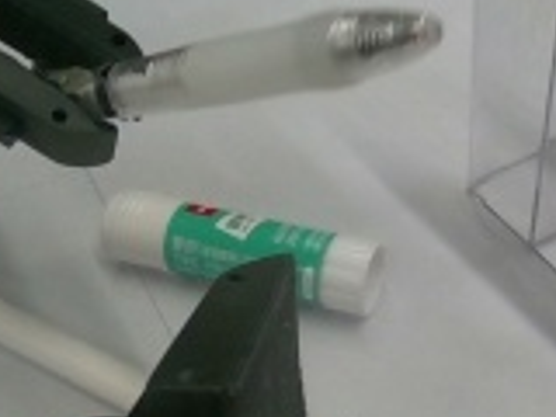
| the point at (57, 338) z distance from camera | 250 mm |
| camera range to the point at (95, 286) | 280 mm |
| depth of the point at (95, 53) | 182 mm |
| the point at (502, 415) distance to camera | 214 mm |
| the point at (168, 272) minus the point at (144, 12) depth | -152 mm |
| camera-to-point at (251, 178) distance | 315 mm |
